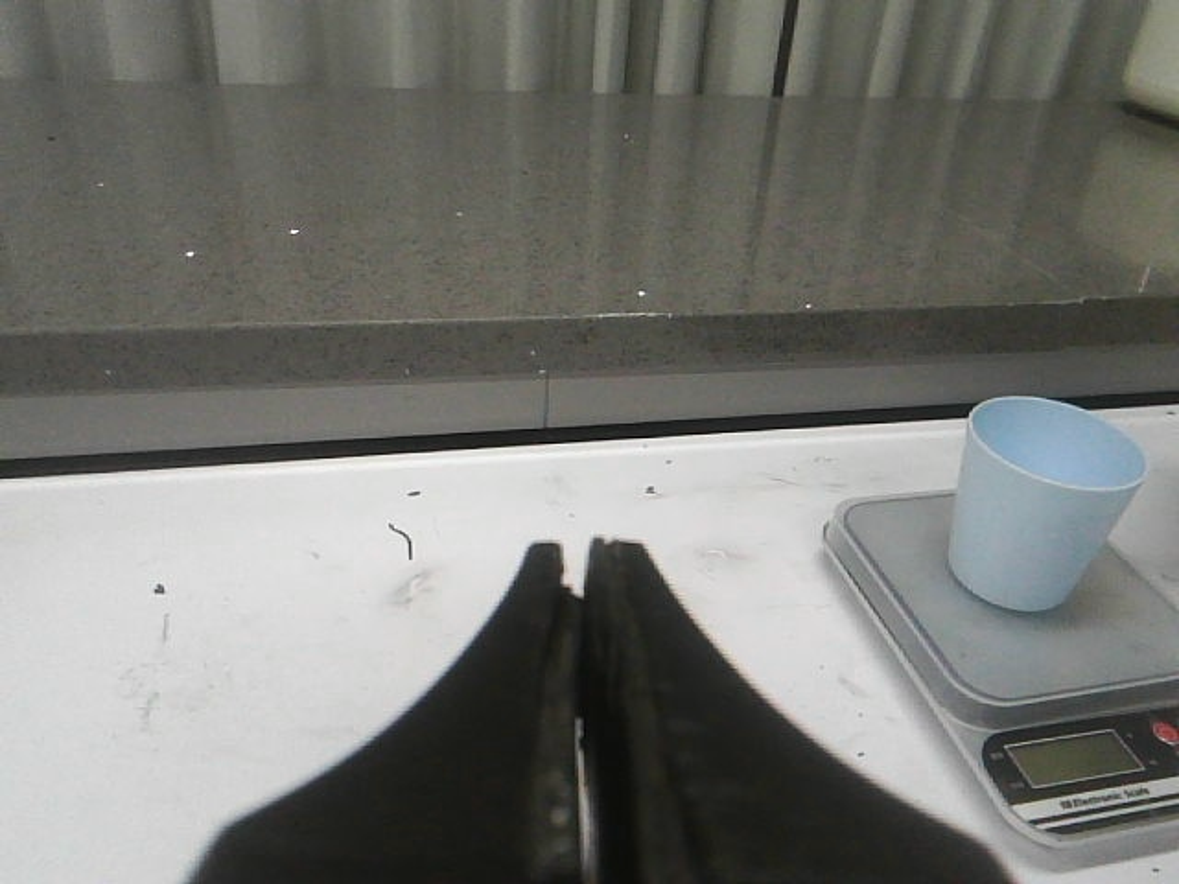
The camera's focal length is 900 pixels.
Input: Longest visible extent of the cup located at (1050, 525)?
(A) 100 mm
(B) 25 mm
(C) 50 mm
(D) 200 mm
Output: (A) 100 mm
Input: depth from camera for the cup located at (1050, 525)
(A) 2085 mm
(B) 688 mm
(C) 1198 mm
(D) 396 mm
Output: (D) 396 mm
